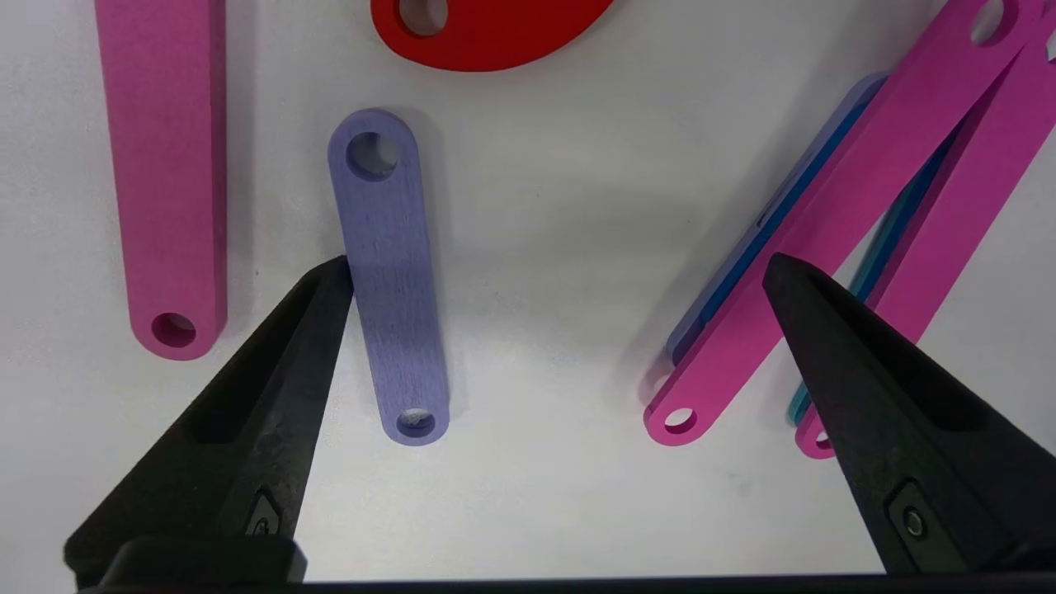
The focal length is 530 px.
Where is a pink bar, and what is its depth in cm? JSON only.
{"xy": [165, 177], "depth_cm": 10.3}
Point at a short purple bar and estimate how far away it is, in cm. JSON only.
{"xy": [391, 273], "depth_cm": 12.0}
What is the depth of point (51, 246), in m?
0.112
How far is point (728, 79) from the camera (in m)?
0.116
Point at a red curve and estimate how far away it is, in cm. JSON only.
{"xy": [483, 29], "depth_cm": 9.9}
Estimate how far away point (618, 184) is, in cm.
12.4
